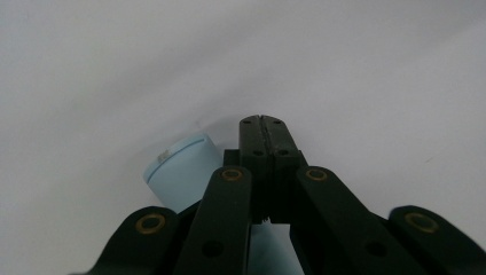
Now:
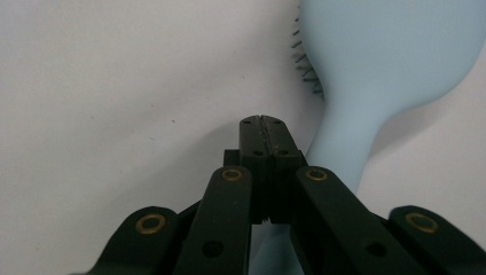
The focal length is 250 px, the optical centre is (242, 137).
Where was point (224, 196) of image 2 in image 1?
on the gripper
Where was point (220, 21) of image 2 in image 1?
out of view
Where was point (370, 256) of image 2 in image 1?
on the gripper
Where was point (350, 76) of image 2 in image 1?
out of view
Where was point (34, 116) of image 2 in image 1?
out of view
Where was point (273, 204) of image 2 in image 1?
on the gripper
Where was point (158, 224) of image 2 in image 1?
on the gripper
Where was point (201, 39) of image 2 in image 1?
out of view
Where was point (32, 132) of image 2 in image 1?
out of view
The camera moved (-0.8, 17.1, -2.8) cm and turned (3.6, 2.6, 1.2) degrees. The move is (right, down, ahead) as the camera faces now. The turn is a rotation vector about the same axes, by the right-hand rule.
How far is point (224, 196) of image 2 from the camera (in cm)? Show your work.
Same point in image 1: it moves with the camera, so can't triangulate
Depth ~ 6.5 cm
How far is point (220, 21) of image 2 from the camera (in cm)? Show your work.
Same point in image 1: out of view, so can't triangulate
Depth ~ 12.8 cm
